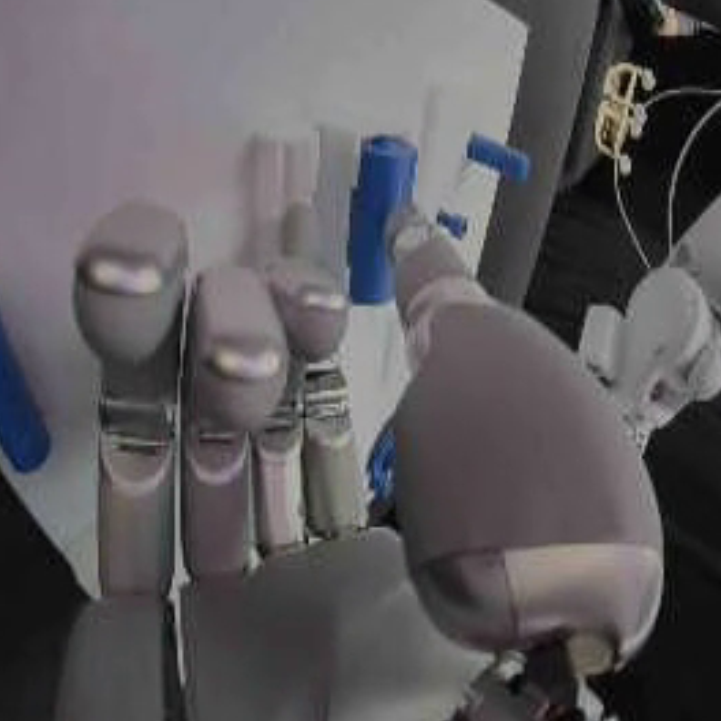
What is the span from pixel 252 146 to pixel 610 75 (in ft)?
5.744

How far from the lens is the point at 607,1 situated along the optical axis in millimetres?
890

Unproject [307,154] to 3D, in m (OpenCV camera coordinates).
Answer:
(-0.021, -0.063, 0.131)

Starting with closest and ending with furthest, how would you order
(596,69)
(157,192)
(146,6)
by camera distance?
(146,6), (157,192), (596,69)

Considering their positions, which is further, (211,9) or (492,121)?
(492,121)

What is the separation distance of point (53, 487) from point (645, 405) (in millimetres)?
403

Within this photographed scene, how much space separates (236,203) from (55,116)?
0.210ft

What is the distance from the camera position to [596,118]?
1.187 metres

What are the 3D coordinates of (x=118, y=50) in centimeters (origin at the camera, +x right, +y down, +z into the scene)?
(-6.2, -6.2, 6.8)

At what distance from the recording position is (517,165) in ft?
0.679

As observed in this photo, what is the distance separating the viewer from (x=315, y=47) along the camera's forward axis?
0.112 metres

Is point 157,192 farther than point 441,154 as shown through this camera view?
No

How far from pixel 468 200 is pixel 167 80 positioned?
9.36 inches

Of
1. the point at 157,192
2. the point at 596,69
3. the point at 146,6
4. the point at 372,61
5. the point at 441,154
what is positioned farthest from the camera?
the point at 596,69

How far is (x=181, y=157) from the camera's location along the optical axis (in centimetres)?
9.6

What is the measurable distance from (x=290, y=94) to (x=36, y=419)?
11.9 cm

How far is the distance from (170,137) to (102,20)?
0.034 metres

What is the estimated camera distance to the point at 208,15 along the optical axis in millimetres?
81

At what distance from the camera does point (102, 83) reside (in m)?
0.069

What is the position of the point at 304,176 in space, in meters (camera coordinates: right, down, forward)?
(-0.022, -0.057, 0.134)

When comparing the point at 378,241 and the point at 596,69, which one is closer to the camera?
the point at 378,241

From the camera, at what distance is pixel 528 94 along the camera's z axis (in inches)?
11.98

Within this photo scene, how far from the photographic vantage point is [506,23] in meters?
0.209
